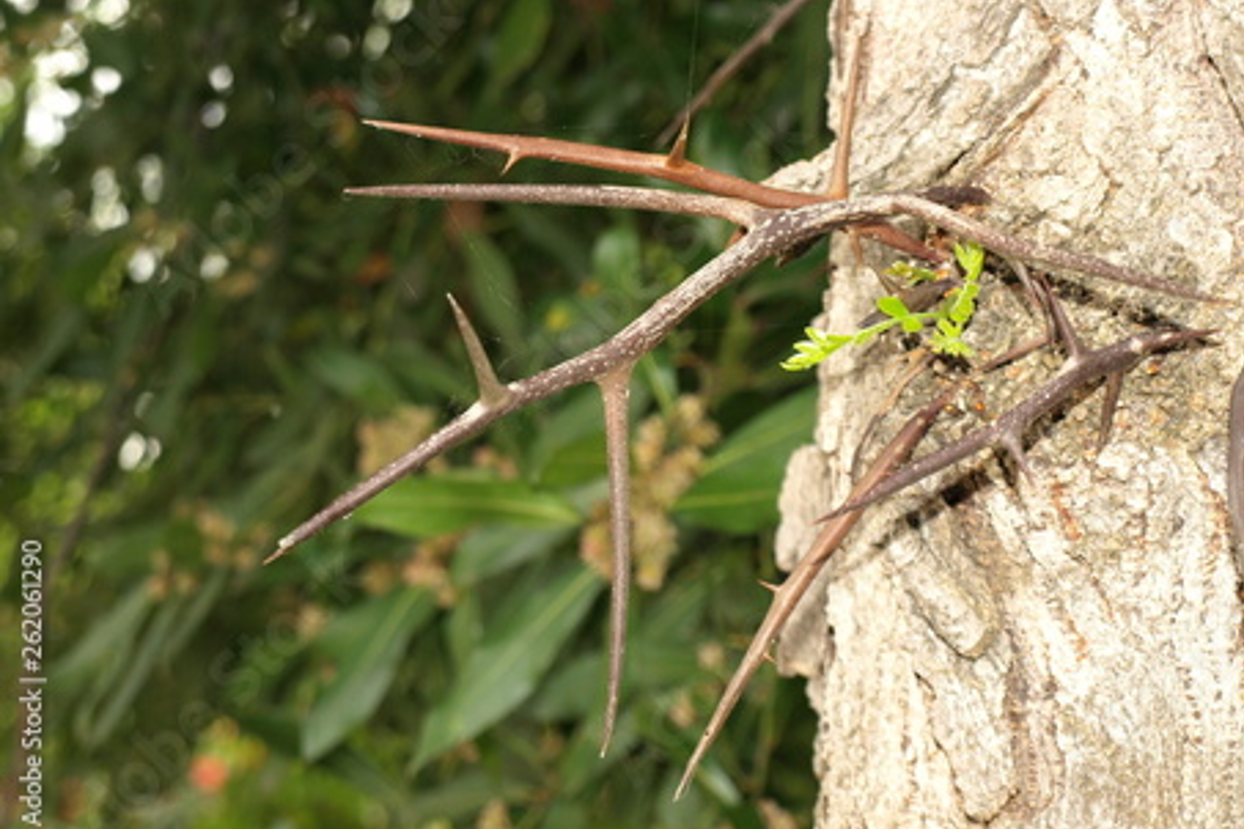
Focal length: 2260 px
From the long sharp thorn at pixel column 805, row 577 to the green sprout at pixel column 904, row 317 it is 44mm.
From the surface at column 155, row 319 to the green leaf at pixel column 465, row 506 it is 211mm.
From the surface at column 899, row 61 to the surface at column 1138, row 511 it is 91mm.
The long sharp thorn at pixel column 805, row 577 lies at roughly 358mm from the camera.
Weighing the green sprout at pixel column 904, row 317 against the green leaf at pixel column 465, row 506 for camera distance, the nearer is the green sprout.
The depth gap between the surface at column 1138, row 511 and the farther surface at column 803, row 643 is 75mm.
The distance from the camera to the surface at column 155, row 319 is 815mm.
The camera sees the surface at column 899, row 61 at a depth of 393mm.
